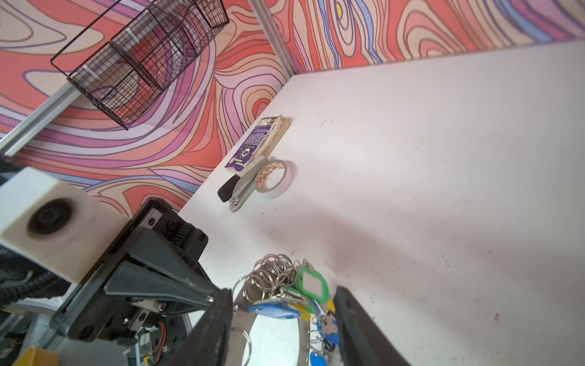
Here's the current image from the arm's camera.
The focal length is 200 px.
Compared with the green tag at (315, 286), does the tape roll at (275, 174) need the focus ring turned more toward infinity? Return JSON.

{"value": "yes"}

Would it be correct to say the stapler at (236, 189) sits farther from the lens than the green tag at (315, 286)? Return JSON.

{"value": "yes"}

